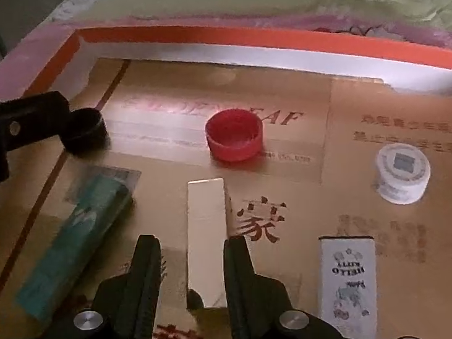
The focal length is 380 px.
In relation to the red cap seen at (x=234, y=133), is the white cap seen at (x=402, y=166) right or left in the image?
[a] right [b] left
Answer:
a
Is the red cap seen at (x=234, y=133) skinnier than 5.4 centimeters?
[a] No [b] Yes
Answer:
b
